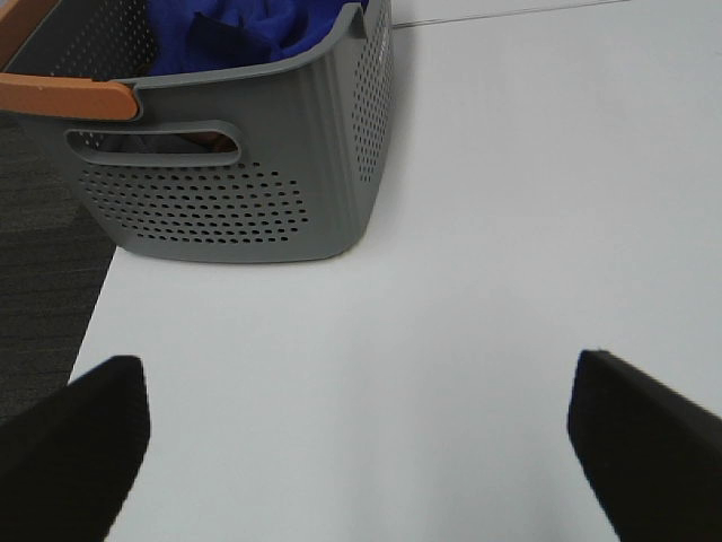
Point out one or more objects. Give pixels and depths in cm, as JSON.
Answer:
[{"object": "dark floor", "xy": [40, 272], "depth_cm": 152.6}, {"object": "royal-blue towel", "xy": [255, 29], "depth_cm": 54.8}, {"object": "orange handle", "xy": [68, 97], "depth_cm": 33.3}, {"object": "grey perforated basket", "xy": [226, 192], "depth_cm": 40.1}]

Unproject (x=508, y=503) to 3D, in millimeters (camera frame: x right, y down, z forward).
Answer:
(90, 154, 337)

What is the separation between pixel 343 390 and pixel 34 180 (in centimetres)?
175.9

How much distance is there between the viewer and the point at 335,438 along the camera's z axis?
0.375 metres

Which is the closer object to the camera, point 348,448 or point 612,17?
point 348,448

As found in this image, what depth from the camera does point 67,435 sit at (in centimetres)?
8.9

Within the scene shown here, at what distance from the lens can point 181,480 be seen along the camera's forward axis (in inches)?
14.57

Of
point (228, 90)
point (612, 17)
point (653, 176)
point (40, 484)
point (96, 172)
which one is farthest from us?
point (612, 17)

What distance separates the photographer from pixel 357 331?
1.396ft

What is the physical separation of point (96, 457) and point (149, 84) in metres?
0.268

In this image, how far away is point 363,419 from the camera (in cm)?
38.1

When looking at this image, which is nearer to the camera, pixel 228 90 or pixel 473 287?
pixel 228 90

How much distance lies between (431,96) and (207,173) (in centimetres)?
30.3

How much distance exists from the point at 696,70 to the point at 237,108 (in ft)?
1.604

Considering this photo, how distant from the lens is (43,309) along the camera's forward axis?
1439mm

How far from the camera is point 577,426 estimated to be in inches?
4.71

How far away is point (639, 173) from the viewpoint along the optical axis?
0.493 m

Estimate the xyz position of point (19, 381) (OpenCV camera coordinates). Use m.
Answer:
(-0.790, 0.314, 1.310)
